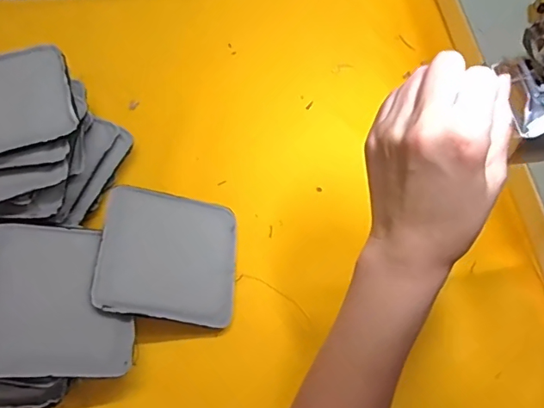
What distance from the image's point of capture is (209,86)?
0.595 meters

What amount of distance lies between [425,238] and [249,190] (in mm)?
275

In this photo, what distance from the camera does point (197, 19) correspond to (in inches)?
24.96

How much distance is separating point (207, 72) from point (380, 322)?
41.8cm

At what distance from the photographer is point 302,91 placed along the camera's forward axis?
0.596 meters

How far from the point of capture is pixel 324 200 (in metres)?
0.533

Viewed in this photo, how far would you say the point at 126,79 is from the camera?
58.2 cm

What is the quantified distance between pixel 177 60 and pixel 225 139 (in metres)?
0.126

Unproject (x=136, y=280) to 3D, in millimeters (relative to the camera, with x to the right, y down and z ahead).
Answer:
(-120, 67, 431)

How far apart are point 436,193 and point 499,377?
28.6 cm

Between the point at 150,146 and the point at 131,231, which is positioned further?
the point at 150,146

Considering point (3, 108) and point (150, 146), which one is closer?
point (3, 108)

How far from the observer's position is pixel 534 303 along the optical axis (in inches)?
19.03

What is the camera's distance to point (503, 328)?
475mm

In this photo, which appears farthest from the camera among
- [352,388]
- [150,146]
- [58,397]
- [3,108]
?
[150,146]

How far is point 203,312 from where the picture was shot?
1.472ft

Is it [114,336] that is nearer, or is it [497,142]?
[497,142]

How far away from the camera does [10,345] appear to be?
1.246 feet

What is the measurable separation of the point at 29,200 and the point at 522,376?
483 mm

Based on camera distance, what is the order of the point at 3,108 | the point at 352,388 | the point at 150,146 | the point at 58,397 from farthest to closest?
the point at 150,146 > the point at 3,108 > the point at 58,397 > the point at 352,388

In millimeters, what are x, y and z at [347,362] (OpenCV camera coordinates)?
(43, 91, 283)

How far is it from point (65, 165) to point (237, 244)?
0.587 ft

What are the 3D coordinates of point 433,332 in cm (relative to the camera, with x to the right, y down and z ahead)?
(15.8, 12.6, 48.5)
